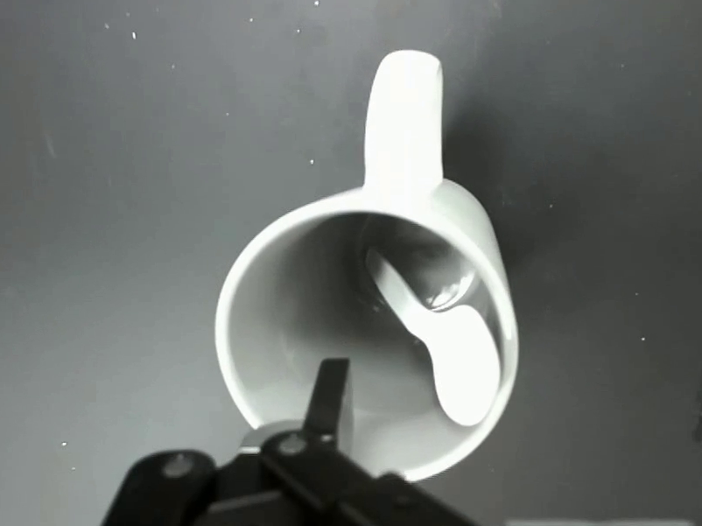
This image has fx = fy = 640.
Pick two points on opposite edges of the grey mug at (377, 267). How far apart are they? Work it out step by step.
Real size ≈ 7.2 cm
Edge pixels: (297, 208), (516, 369)
Apparent size = √((516 − 297)² + (369 − 208)²) = 272 px
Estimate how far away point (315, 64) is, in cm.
27.9
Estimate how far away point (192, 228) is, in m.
0.311
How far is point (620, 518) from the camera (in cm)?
32.8
